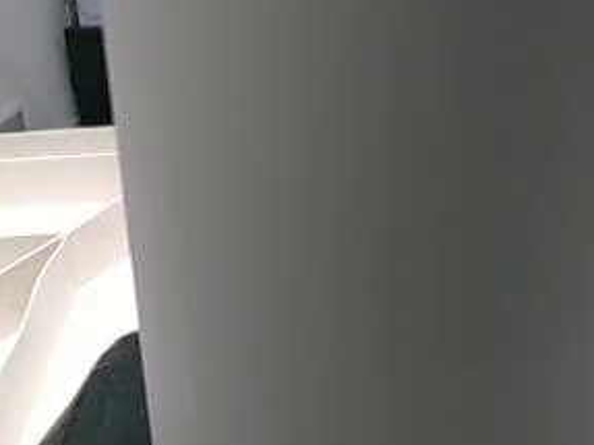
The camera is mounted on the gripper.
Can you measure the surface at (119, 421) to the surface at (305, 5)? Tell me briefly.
Looks like 0.034 m.

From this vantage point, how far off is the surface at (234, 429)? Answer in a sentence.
It's about 0.053 m away.

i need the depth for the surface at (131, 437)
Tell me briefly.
About 0.063 m.

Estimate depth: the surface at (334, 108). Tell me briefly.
About 0.052 m.

